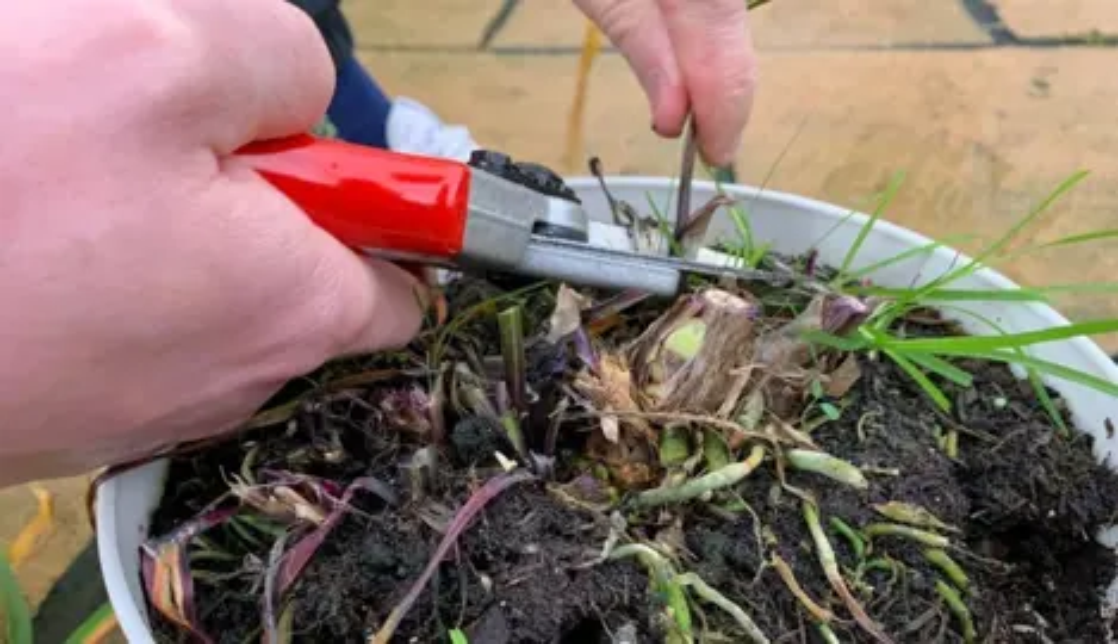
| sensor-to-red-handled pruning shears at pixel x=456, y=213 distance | 19 in |
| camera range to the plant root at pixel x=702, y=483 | 20 in |
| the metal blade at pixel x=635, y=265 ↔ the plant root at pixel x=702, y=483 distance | 2 in |
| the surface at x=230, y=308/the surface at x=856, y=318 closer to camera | the surface at x=230, y=308 |
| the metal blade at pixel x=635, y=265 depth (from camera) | 20 in |
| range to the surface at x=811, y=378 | 21 in |
